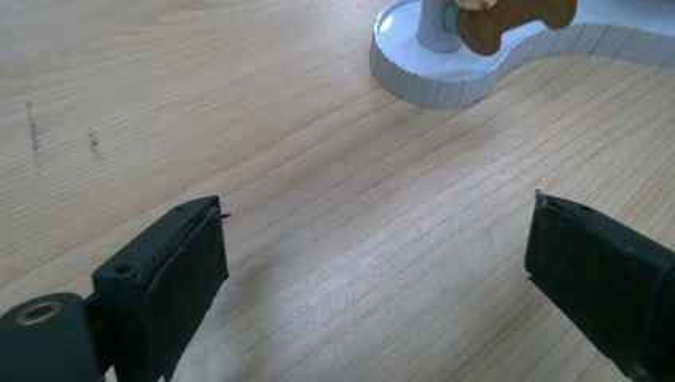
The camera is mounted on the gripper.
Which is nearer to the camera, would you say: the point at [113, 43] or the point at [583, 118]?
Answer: The point at [583, 118]
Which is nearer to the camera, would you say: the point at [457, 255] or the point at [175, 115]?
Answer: The point at [457, 255]
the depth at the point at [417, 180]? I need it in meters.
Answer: About 0.128 meters
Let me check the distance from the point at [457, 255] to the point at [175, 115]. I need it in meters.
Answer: About 0.124 meters
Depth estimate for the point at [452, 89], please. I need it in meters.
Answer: About 0.137 meters
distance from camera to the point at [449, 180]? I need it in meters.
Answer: About 0.128 meters
